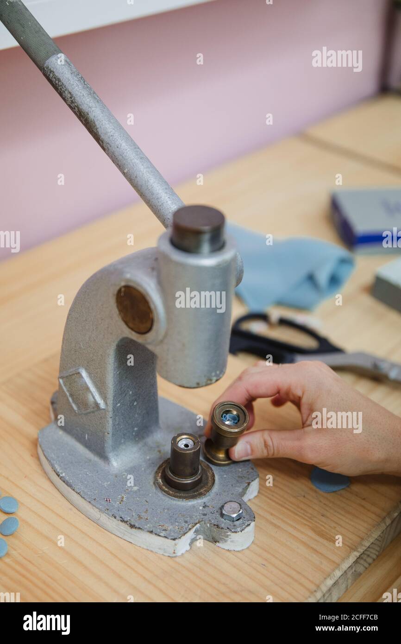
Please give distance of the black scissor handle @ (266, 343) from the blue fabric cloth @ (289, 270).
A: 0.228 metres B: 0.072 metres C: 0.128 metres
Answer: C: 0.128 metres
